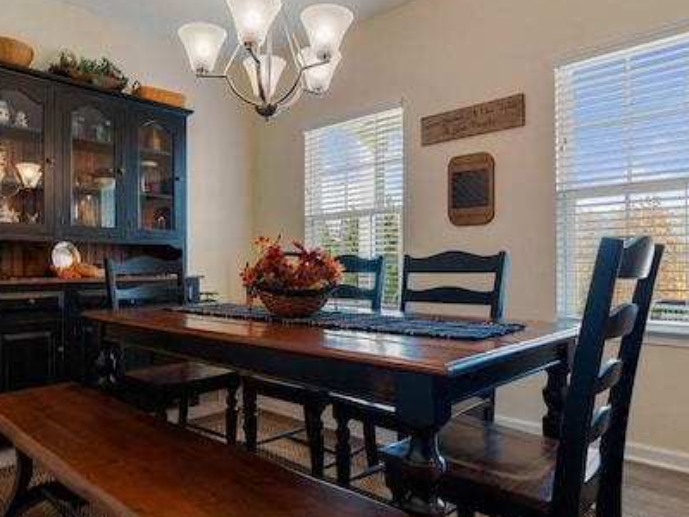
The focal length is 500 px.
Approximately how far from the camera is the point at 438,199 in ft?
11.5

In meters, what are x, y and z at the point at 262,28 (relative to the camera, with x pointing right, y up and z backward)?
(-0.31, 0.85, -1.79)

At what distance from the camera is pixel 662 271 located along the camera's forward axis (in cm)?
288

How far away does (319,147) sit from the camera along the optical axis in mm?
4155

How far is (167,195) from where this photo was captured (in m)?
3.54

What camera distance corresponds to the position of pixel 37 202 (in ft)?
9.15

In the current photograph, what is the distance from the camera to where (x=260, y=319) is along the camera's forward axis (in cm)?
185

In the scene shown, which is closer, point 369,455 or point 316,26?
point 316,26

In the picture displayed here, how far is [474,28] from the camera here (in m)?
3.34

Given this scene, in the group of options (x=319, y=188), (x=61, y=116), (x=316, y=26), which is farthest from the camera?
(x=319, y=188)

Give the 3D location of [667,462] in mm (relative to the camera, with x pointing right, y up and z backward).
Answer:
(1553, -1001, -2789)

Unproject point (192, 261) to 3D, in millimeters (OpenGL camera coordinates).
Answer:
(-1286, -20, -4035)

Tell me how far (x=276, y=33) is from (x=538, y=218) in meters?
2.41

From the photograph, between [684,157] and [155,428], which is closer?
[155,428]

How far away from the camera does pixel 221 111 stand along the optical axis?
4296 mm

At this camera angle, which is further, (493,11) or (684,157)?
(493,11)

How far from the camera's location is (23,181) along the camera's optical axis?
2.73m

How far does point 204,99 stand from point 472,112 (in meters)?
2.21

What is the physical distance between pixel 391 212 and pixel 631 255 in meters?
2.59

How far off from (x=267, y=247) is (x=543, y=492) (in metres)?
1.13

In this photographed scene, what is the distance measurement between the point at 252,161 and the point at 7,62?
7.47 feet

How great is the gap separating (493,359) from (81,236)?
2.67 metres

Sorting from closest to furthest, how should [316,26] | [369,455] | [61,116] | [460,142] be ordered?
[316,26], [369,455], [61,116], [460,142]
